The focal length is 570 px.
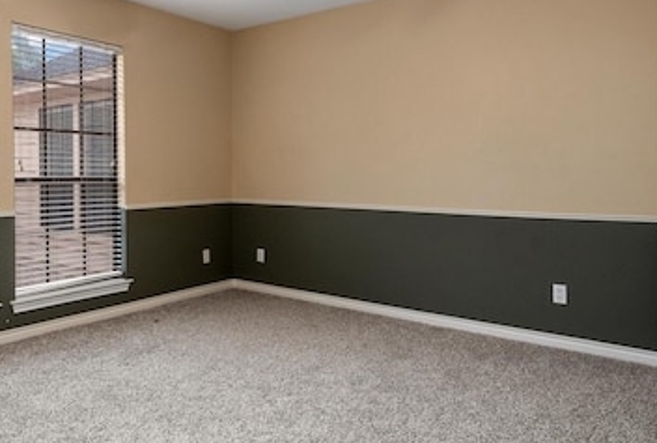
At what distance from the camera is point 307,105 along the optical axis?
513 centimetres

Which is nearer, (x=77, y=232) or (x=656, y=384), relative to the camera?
(x=656, y=384)

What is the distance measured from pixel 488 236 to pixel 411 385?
1.51 meters

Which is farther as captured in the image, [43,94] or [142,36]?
[142,36]

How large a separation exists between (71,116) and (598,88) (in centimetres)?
365

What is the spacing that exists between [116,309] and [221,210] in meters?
1.50

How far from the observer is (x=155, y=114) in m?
4.72

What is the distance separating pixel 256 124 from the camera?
5438 millimetres

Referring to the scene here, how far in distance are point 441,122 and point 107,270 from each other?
113 inches

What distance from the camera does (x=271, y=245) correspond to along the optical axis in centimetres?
544

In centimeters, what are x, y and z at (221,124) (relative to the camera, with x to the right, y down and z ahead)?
(-106, -96, 547)

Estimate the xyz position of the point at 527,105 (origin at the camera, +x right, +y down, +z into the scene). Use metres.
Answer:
(1.33, -0.81, 4.17)

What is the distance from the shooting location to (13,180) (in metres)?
3.63

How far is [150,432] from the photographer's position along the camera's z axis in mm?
2549

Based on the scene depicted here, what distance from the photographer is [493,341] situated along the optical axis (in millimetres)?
4269

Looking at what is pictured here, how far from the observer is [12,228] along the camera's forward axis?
365cm

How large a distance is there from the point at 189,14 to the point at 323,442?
378cm

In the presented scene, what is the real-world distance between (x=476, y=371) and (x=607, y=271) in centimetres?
112

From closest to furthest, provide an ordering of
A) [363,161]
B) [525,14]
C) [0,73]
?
[0,73] < [525,14] < [363,161]

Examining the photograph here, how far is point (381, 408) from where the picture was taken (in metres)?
2.99

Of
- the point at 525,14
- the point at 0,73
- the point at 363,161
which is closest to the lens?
the point at 0,73

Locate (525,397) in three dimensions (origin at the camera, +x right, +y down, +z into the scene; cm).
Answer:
(98, 89, 325)

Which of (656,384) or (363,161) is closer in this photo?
(656,384)
